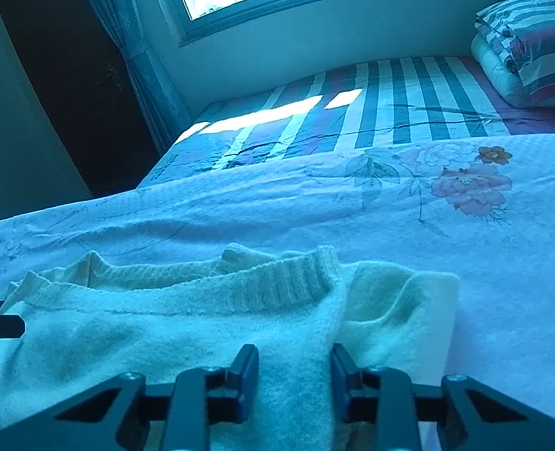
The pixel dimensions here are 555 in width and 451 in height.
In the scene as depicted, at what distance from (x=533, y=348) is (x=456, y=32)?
1720 mm

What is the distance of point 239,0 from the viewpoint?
1.607 meters

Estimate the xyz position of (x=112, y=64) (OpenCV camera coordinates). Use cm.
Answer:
(-95.8, -96.2, 186.0)

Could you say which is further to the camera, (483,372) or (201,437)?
(483,372)

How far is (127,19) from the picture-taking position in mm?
1555

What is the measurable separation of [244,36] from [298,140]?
3.008 ft

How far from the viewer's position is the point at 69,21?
1703mm

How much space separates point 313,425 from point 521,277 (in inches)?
5.32

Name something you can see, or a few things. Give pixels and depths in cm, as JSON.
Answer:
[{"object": "dark wardrobe", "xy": [53, 56], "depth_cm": 187.5}, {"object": "folded sleeve", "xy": [400, 307], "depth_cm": 14.9}]

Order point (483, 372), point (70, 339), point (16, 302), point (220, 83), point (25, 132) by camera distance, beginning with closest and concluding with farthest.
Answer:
point (483, 372), point (70, 339), point (16, 302), point (220, 83), point (25, 132)

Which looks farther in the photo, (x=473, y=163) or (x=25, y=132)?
(x=25, y=132)

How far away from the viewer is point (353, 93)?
132.2 centimetres

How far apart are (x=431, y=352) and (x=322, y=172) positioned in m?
0.205

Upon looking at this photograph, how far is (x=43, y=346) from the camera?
0.728 ft

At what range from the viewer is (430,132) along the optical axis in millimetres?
897

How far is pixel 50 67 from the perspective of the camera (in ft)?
6.355

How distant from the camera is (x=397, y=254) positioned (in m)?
0.210

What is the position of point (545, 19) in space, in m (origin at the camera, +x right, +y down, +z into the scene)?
(0.779, -0.652, 0.755)
